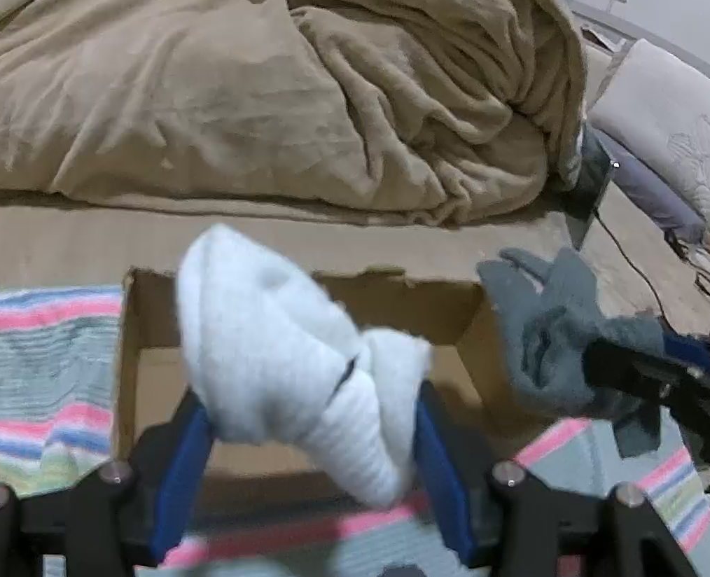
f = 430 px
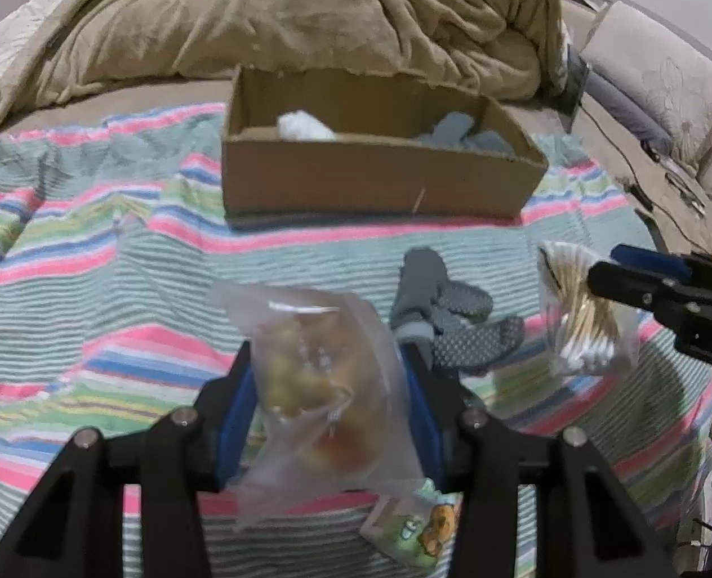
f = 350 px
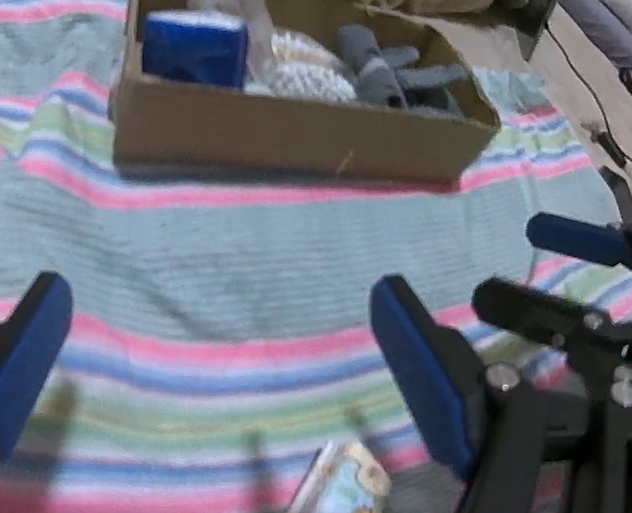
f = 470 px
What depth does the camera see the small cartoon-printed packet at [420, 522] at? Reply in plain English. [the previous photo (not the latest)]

Looks like 13.6 cm.

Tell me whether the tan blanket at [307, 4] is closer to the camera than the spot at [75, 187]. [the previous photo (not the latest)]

No.

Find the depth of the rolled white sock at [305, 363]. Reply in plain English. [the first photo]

About 10.1 cm from the camera.

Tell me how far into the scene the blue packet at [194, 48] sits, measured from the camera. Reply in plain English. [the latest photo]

It's about 22.0 cm away.

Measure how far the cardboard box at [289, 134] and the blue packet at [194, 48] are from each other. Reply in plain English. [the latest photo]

About 7.3 cm apart.

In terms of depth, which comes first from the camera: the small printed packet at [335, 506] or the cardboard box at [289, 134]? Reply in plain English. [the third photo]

The small printed packet is nearer.

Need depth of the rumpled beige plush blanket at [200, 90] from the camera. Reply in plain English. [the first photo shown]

Somewhere near 36.5 cm.

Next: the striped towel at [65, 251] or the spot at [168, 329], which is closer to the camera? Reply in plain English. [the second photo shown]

The nearer one is the spot at [168, 329].

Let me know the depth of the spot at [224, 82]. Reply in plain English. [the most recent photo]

Somewhere near 23.4 cm.

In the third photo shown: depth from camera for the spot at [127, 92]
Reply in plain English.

The depth is 20.4 cm.

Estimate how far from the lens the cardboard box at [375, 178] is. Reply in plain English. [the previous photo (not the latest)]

About 22.6 cm from the camera.

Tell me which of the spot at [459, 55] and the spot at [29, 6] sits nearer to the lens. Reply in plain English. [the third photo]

Closer: the spot at [29, 6]

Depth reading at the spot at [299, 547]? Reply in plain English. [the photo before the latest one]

I'd estimate 11.9 cm.

